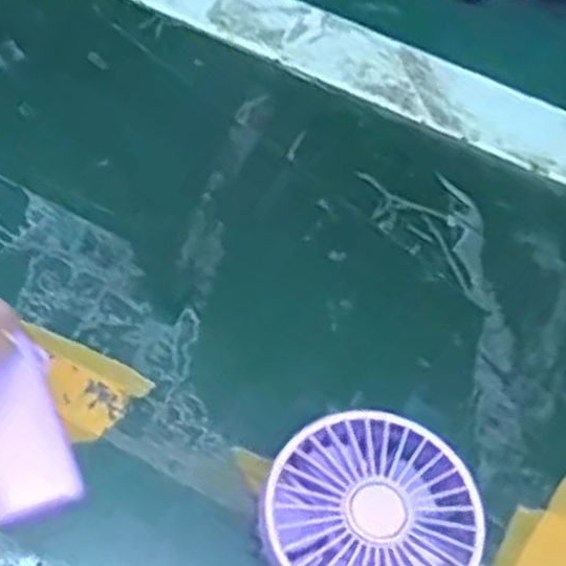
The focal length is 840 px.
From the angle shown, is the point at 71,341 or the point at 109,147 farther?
the point at 109,147

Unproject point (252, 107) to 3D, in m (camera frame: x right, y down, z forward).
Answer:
(-0.019, -0.090, 0.468)

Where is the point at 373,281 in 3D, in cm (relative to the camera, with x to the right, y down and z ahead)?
(4.3, 0.1, 43.3)

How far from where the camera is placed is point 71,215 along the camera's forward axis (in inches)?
16.75

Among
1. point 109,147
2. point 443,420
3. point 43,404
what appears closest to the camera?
point 43,404

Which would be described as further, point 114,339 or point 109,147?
point 109,147

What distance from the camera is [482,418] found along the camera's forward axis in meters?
0.407

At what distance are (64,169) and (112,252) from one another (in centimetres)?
5.5

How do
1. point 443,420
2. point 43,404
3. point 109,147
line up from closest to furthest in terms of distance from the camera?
point 43,404
point 443,420
point 109,147

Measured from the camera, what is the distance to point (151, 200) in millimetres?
436

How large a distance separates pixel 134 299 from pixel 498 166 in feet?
0.655

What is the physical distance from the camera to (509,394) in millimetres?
415

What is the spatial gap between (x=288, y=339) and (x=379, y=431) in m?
0.076

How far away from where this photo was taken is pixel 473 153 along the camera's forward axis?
1.548 feet

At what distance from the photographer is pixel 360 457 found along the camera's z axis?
34.5cm

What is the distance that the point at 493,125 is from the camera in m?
0.478

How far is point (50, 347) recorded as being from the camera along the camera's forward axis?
0.387 m

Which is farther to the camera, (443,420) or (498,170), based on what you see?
(498,170)

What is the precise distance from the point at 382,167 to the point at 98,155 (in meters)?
0.146

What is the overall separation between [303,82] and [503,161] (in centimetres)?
11.1

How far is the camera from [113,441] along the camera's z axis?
372mm

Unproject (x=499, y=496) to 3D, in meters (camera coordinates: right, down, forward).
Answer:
(0.097, 0.097, 0.392)

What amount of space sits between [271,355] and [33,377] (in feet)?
0.371
